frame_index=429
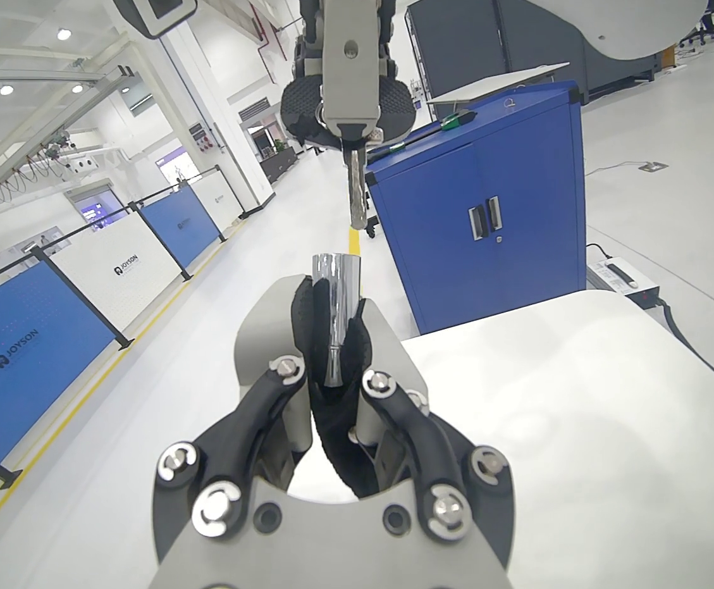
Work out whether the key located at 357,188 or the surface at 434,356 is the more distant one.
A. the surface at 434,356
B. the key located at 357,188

A.

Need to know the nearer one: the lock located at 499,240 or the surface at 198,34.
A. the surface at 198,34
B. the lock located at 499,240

B.

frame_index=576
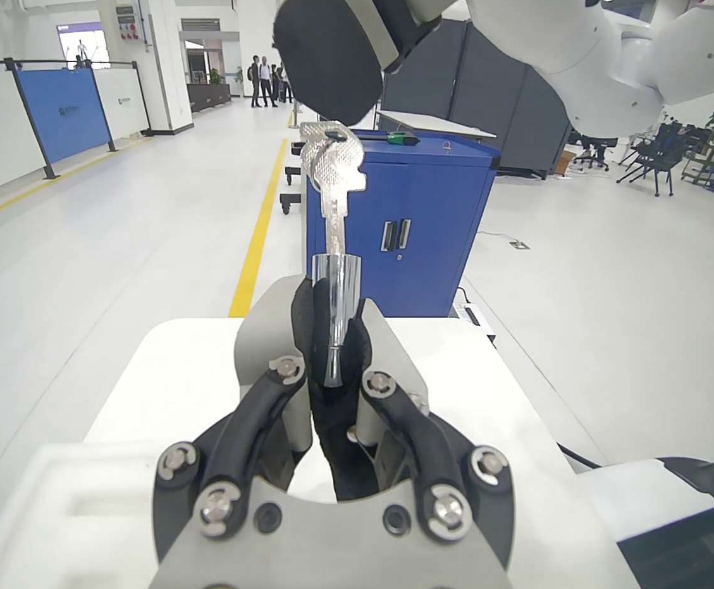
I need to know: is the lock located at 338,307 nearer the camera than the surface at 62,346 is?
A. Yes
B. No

A.

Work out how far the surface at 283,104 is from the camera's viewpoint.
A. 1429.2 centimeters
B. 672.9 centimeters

B.

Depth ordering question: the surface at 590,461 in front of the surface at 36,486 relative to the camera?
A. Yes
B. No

B.

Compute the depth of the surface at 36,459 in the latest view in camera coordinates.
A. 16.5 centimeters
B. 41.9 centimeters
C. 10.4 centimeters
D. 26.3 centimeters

D.

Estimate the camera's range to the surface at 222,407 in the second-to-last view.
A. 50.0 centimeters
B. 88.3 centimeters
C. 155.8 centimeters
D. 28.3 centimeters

C.

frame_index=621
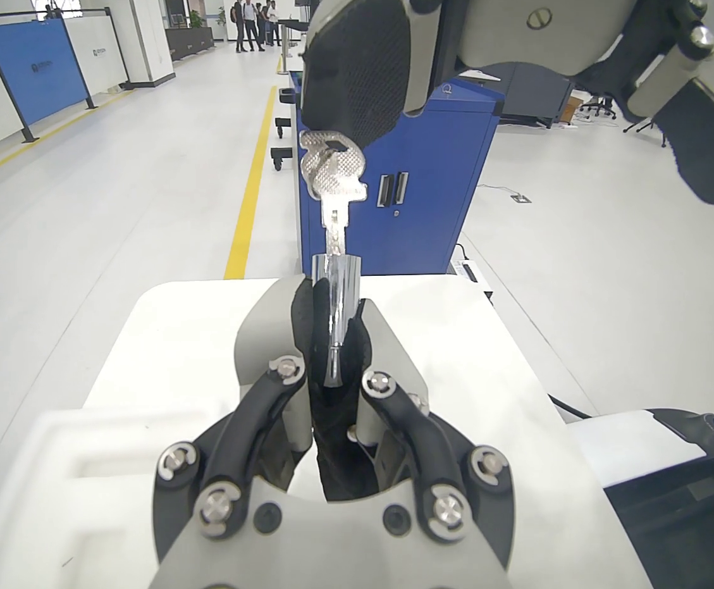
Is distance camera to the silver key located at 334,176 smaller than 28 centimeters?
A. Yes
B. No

A.

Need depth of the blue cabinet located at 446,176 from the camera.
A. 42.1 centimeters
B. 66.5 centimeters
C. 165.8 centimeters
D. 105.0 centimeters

D.

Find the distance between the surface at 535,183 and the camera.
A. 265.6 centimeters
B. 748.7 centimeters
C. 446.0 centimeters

A.

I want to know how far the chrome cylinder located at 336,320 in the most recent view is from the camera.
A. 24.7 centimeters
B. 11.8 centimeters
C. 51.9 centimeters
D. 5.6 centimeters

B.

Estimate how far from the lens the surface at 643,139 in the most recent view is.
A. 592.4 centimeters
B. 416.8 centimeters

B.

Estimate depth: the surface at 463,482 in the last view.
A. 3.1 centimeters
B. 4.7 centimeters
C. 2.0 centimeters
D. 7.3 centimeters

D.

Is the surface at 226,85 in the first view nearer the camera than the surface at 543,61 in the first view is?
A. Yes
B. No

B.

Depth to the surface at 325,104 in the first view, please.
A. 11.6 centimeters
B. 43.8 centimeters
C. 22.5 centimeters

A.

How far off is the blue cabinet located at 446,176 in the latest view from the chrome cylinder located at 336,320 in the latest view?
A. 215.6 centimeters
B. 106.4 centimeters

B.

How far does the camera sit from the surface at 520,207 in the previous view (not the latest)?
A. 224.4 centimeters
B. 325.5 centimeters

B.

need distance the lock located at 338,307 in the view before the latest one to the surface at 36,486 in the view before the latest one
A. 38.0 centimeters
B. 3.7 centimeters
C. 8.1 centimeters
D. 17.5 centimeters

A.

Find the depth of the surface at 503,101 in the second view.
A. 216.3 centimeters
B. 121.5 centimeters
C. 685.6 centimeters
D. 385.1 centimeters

D.

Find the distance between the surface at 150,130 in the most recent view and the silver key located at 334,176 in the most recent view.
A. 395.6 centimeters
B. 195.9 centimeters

A.

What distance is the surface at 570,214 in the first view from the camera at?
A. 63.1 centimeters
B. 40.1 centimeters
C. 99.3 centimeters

C.

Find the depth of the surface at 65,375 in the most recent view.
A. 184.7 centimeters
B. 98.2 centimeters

B.

